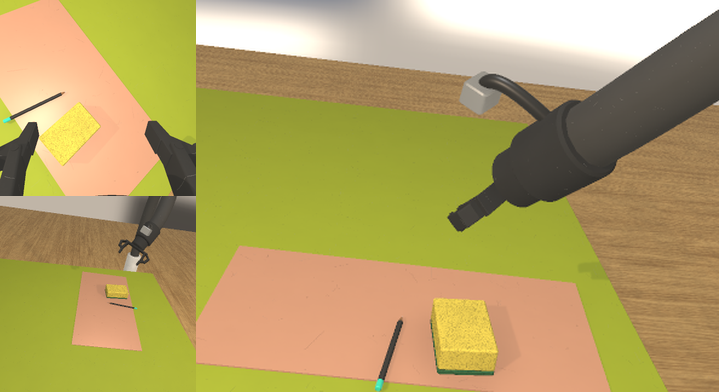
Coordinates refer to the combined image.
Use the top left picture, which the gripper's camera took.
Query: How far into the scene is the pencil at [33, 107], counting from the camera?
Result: roughly 10.8 in
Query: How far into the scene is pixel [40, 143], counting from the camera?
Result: roughly 10.7 in
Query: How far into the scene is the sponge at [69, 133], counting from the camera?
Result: roughly 10.3 in
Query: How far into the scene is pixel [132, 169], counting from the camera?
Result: roughly 12.8 in
